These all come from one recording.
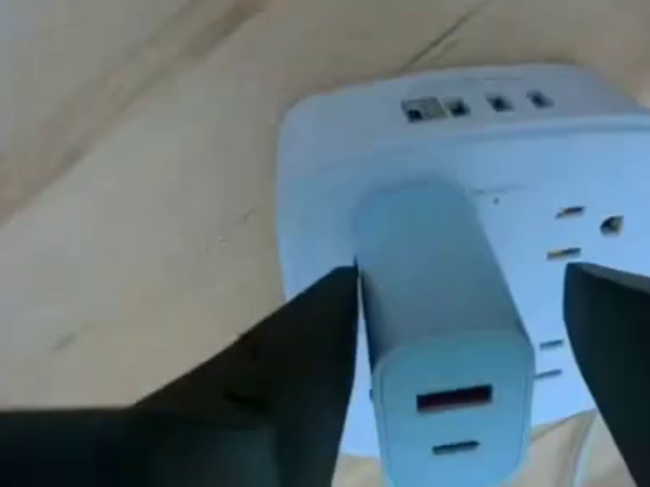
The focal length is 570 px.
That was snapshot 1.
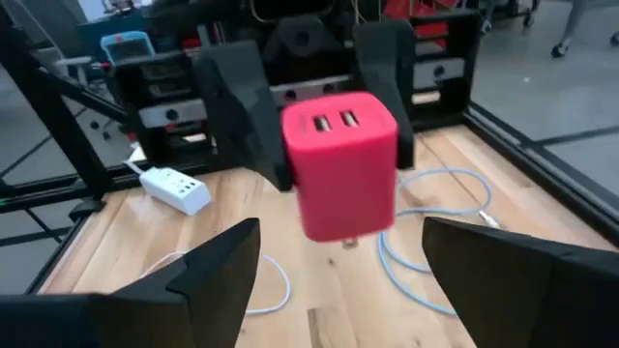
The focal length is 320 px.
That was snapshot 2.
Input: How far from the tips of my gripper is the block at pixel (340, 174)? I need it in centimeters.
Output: 2.7
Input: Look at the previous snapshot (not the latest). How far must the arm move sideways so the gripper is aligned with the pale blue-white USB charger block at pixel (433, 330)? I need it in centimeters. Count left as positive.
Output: +0.5
